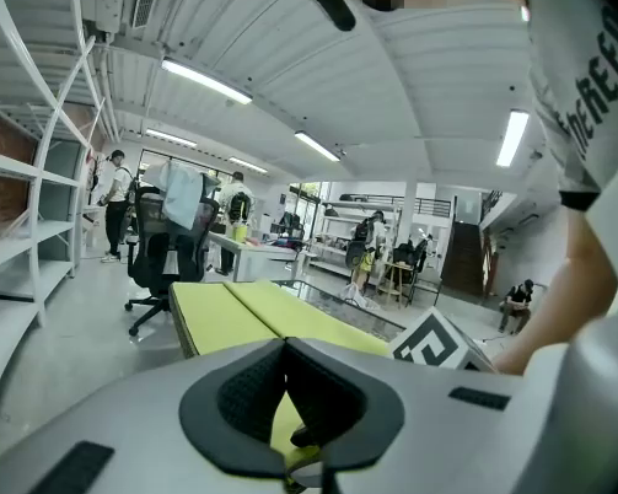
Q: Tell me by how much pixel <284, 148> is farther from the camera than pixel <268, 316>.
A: Something like 3.63 m.
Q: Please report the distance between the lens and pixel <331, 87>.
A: I'd estimate 2.05 m.
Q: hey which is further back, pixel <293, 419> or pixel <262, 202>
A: Pixel <262, 202>, it's more distant.
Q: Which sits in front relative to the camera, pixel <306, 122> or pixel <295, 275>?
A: Pixel <295, 275> is nearer the lens.
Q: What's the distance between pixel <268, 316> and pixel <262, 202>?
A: ~5.33 m
